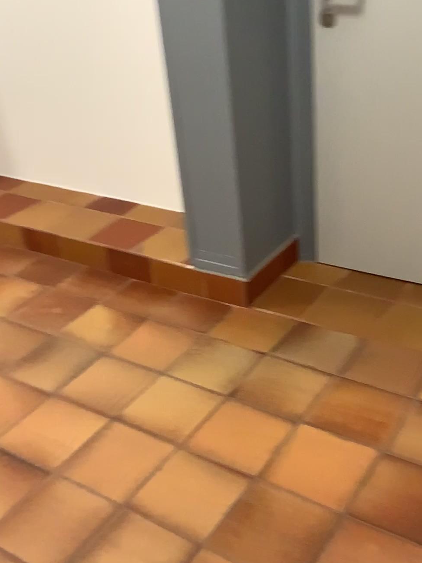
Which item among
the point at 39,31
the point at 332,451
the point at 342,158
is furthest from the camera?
the point at 39,31

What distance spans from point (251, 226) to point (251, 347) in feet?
1.55

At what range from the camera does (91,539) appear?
1.67 meters

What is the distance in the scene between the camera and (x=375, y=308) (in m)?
2.45

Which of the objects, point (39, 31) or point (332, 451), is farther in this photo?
point (39, 31)

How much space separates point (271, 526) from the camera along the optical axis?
165 cm

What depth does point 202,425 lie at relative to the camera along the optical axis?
200 centimetres

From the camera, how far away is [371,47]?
88.7 inches

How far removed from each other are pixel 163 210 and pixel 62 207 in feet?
1.66

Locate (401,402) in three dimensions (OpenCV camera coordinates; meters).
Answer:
(0.56, 0.35, 2.00)

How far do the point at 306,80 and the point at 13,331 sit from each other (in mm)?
1374

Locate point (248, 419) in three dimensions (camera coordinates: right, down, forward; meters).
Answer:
(0.11, 0.40, 2.01)

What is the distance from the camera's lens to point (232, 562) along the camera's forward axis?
5.16ft

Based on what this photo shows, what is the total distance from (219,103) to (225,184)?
271mm

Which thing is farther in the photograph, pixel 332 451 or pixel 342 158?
pixel 342 158

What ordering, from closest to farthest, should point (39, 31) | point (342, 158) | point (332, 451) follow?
point (332, 451), point (342, 158), point (39, 31)

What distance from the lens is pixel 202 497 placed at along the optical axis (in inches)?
69.1

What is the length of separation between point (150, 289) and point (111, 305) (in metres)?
0.17

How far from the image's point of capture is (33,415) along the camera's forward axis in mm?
2113

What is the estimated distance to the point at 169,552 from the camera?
1610 millimetres

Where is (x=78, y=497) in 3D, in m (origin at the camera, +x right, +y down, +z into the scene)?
(-0.35, 0.56, 1.80)

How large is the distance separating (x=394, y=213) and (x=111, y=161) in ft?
4.35
